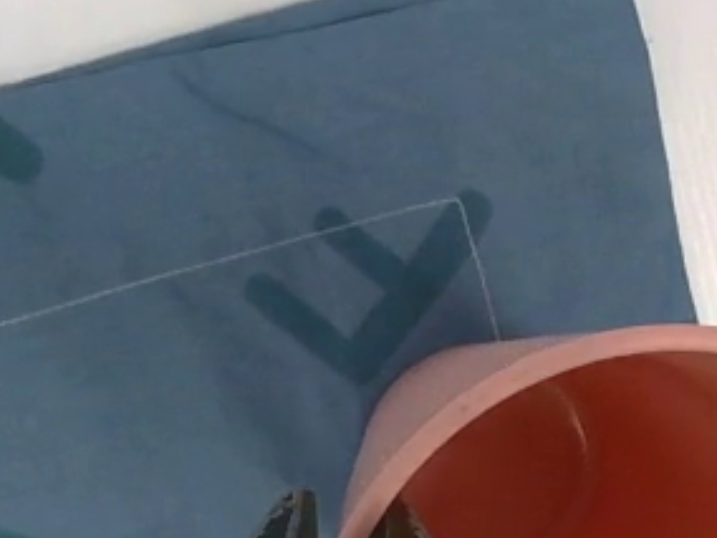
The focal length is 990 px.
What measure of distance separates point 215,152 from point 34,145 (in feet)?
0.13

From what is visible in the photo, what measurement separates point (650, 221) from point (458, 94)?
5.8cm

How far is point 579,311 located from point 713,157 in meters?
0.05

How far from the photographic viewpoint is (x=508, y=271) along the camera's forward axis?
0.24 meters

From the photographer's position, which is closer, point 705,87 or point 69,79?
point 69,79

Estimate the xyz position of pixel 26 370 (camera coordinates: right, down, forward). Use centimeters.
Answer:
(-7.7, 2.4, 22.9)

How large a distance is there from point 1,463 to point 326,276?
88mm

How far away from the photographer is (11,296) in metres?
0.23

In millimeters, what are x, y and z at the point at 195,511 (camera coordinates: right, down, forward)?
(-40, 59, 237)

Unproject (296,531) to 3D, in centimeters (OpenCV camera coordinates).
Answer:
(-0.8, 3.3, 12.1)

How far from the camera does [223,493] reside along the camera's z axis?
23.8cm

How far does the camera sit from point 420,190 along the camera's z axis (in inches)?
9.41

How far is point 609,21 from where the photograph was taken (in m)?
0.24

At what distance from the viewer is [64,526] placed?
23.2 centimetres

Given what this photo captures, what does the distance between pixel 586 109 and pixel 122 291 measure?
0.12m

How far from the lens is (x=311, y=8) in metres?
0.23

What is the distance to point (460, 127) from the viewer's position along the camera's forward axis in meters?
0.24

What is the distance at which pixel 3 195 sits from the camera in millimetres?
226

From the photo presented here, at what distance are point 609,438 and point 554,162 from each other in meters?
0.07
